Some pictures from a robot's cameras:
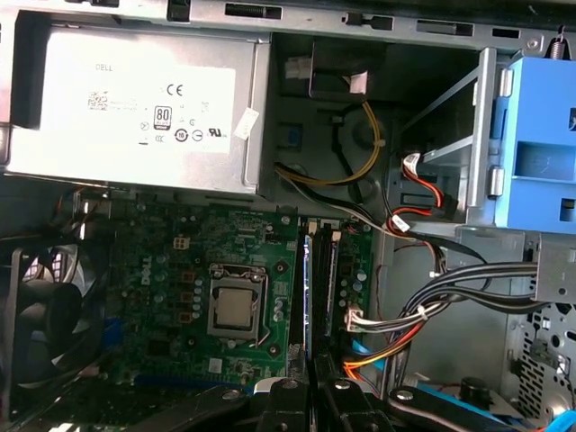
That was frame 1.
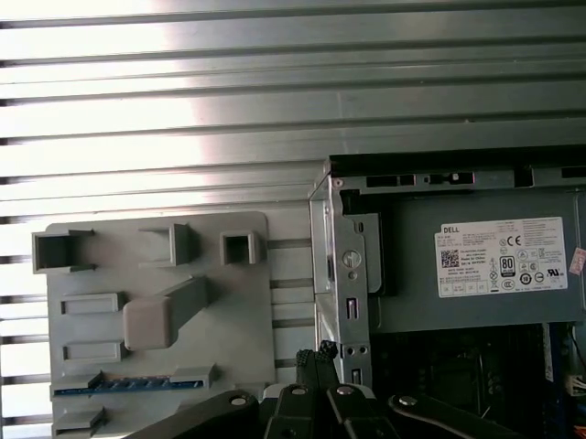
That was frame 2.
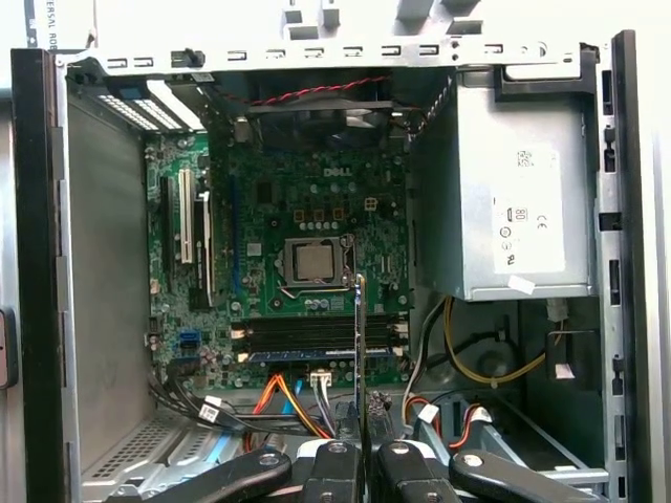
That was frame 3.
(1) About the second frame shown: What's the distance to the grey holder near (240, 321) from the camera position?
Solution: That's 0.357 meters.
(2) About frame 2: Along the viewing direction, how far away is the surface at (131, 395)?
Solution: Around 0.351 meters.
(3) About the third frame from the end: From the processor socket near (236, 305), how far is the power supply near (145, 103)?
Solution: I'd say 0.195 meters.
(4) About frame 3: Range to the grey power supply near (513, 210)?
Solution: The grey power supply near (513, 210) sits about 0.251 meters away.
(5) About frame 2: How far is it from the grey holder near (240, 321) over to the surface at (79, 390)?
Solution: Straight line: 0.157 meters.
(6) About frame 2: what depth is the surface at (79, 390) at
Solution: Estimated at 0.327 meters.
